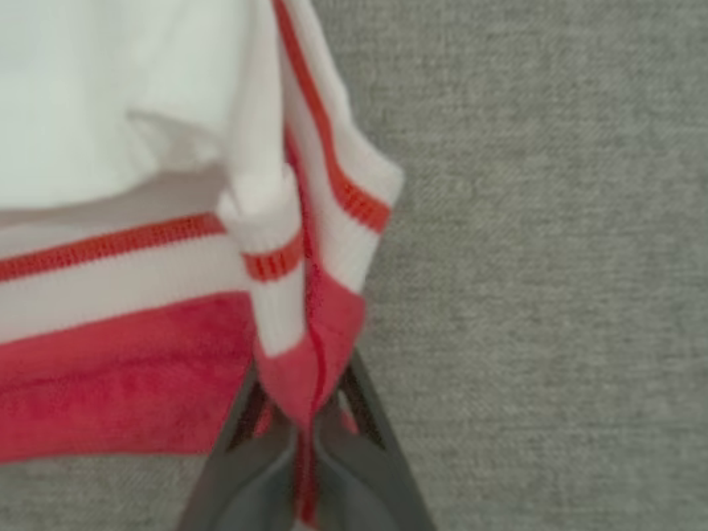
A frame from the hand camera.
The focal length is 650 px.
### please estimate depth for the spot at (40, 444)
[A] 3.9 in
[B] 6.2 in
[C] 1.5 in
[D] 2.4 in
A

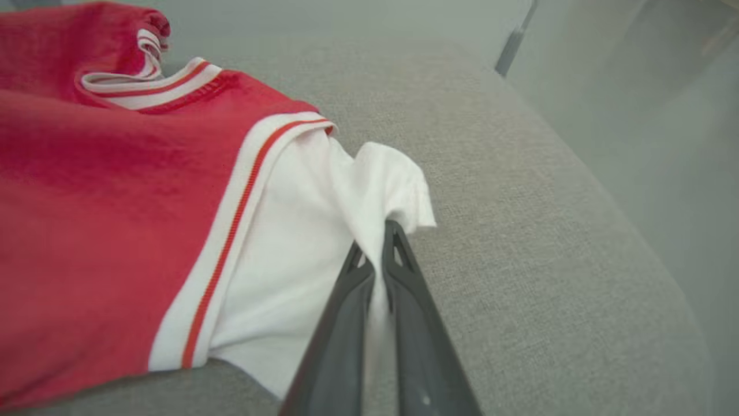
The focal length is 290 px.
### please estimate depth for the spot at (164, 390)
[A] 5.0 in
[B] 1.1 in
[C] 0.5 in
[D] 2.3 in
A

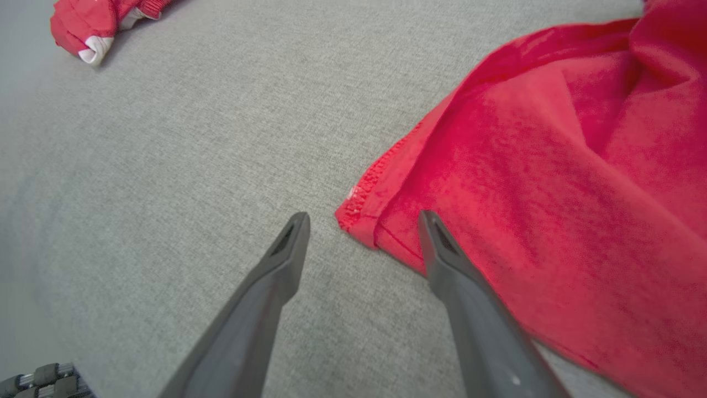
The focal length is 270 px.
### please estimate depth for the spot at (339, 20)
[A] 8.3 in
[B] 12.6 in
A

